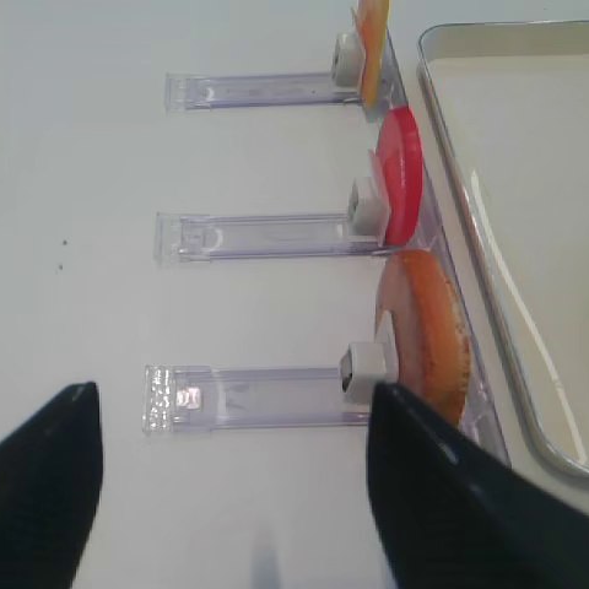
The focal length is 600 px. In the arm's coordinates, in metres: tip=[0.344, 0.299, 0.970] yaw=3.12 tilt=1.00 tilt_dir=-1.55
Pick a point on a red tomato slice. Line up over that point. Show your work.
Red tomato slice: pixel (400, 172)
Going straight down, the gripper lands at: (261, 577)
Offset right in the image ≈ 0.087 m
Offset up in the image ≈ 0.191 m
Image right, in the arm's axes = (cos(yaw), sin(yaw)) = (cos(3.12), sin(3.12)) = (-1.000, 0.022)
Image up, in the arm's axes = (-sin(yaw), cos(yaw)) = (-0.022, -1.000)
Move = offset right · image right + offset up · image up = 0.087 · (-1.000, 0.022) + 0.191 · (-0.022, -1.000) = (-0.091, -0.189) m
Goal = tip + move = (0.344, 0.299) + (-0.091, -0.189) = (0.253, 0.110) m
Length of the move = √((-0.091)² + (-0.189)²) = 0.210 m
Lined up to begin with (within 0.02 m)? 0.210 ≥ 0.02, so no
